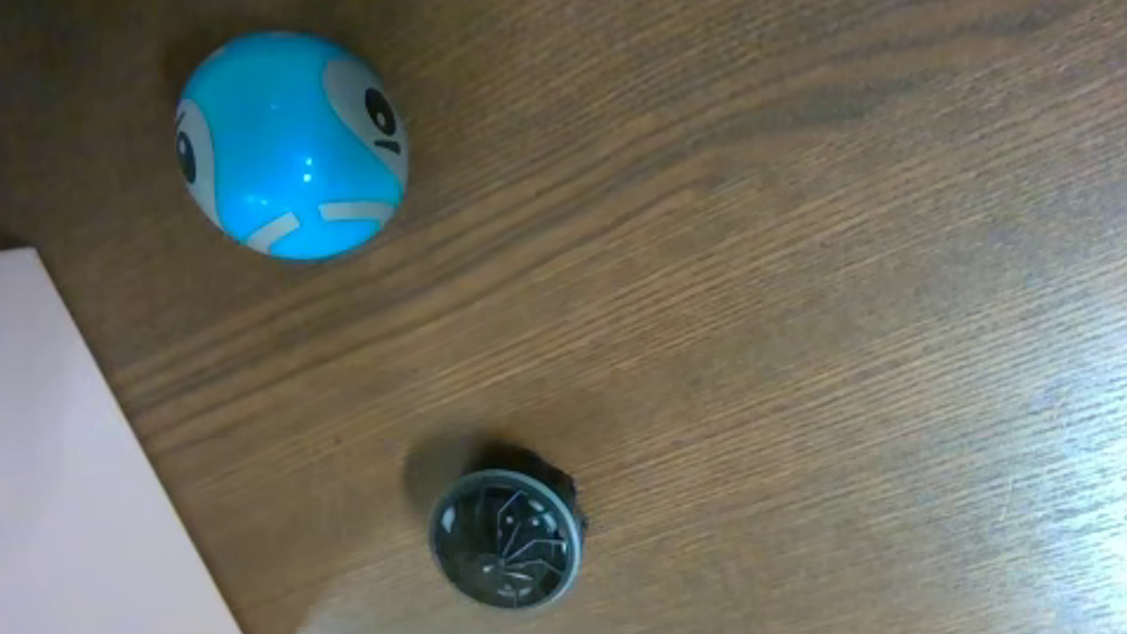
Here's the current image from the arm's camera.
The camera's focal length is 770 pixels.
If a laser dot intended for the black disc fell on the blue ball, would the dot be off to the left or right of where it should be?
left
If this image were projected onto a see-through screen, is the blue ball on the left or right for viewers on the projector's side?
left
